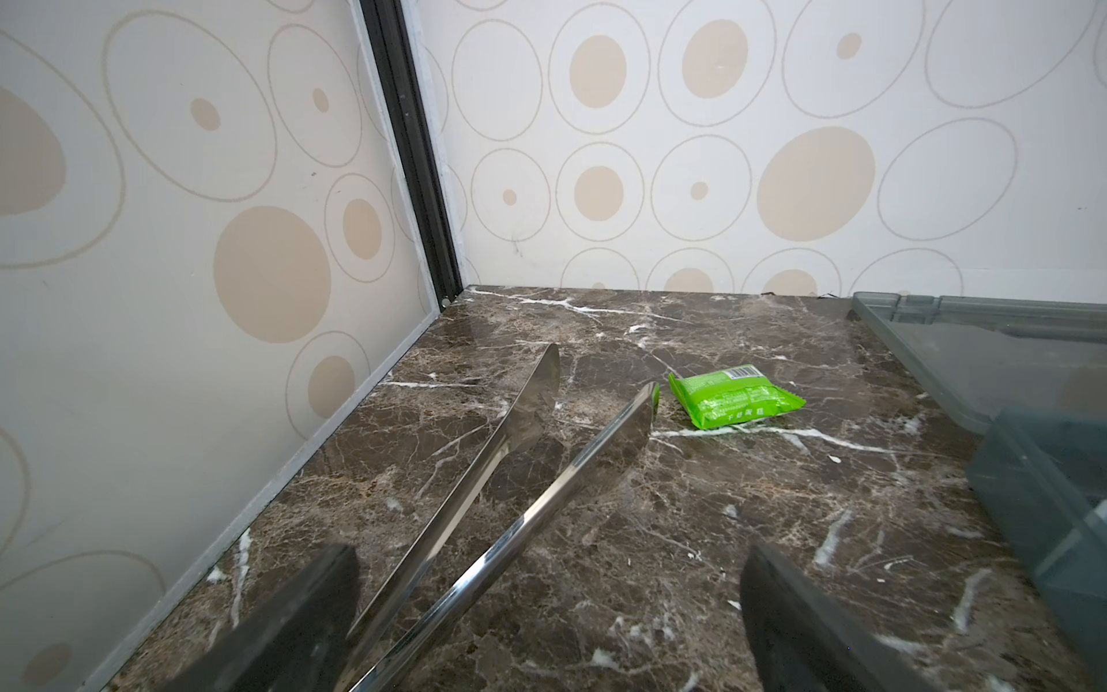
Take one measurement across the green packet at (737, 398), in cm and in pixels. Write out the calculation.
Actual size ≈ 4.0 cm
Endpoints: (734, 367), (740, 423)
Size in the image = sqrt((740 - 734)^2 + (423 - 367)^2) = 56 px
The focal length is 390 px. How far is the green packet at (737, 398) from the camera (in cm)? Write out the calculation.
Depth = focal length * actual size / size in the image = 390 * 4.0 / 56 = 27.9 cm
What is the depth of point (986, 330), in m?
0.339
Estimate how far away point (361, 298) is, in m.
0.407
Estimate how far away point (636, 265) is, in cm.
49.5
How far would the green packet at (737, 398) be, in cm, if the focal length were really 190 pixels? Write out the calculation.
Depth = focal length * actual size / size in the image = 190 * 4.0 / 56 = 13.6 cm
